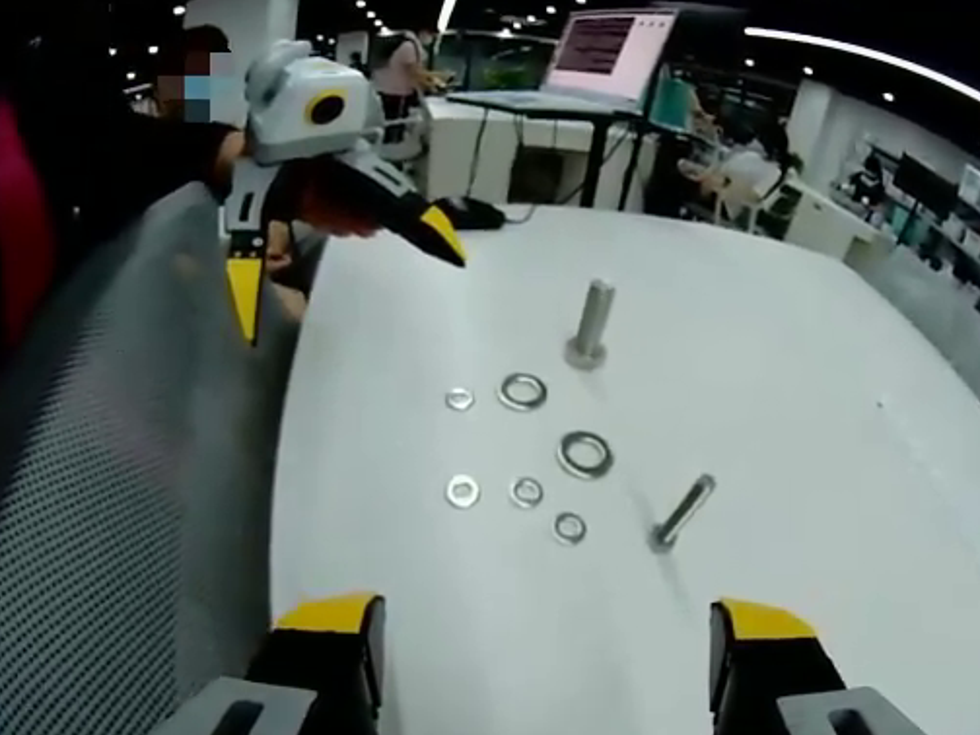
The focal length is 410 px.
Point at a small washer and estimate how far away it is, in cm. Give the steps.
Position in the image: (522, 391)
Edge pixels: (498, 392), (547, 392)
Size in the image = 547 - 498 = 49 px
Actual size: about 3.4 cm
Distance from the camera = focal length * actual size / size in the image = 410 * 3.4 / 49 = 28.4 cm
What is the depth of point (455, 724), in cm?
14.4
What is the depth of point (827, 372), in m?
0.386
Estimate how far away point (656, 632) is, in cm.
18.3
